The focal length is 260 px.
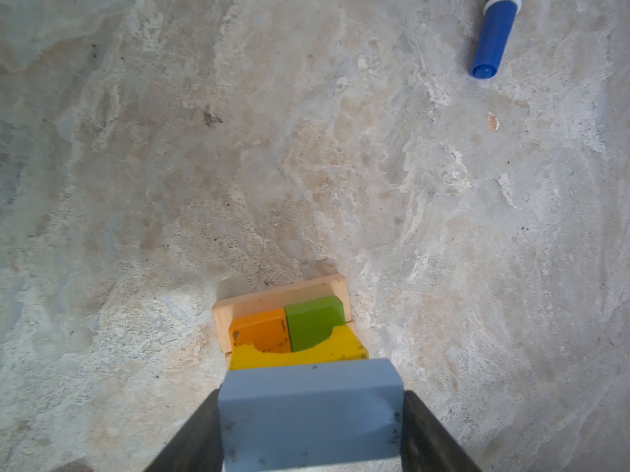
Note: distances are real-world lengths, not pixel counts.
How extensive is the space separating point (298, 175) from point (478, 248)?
0.130m

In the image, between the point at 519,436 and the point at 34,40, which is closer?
the point at 34,40

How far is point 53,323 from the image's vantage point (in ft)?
0.446

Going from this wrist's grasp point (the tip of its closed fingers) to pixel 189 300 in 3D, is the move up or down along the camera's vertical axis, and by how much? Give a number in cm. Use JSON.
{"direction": "up", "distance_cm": 2.1}

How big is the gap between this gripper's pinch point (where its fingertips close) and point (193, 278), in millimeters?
94

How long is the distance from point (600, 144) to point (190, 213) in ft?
0.920

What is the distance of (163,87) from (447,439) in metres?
0.183

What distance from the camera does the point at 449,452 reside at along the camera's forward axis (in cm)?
6.1

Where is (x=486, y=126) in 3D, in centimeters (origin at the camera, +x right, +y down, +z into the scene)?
(11.1, -6.6, 17.8)

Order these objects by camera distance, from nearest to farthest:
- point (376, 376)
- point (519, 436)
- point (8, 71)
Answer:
point (376, 376) → point (8, 71) → point (519, 436)

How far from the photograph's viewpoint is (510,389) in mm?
194

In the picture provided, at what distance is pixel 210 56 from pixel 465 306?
8.39 inches

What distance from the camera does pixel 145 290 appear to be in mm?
144

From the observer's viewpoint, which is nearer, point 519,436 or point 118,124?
point 118,124

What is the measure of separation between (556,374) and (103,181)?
32.8 centimetres

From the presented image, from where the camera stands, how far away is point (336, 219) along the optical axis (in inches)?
6.39

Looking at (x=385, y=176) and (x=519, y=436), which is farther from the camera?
(x=519, y=436)

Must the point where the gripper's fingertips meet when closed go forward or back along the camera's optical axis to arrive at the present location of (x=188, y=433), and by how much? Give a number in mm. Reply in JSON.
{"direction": "back", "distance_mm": 24}

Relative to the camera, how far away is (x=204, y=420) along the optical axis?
0.072 meters

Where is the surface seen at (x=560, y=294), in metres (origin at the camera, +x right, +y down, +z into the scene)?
(0.181, 0.041, 0.197)

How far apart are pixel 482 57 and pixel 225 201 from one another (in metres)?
0.168

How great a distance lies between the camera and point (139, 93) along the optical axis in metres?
0.140

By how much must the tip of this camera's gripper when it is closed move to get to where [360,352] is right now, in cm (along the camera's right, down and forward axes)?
(2.2, -1.0, 1.7)

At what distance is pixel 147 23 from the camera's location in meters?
0.139

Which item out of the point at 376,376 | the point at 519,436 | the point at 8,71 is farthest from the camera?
the point at 519,436

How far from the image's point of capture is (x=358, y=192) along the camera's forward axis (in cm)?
16.4

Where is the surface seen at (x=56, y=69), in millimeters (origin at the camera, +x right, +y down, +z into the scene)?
(-128, -77, 132)
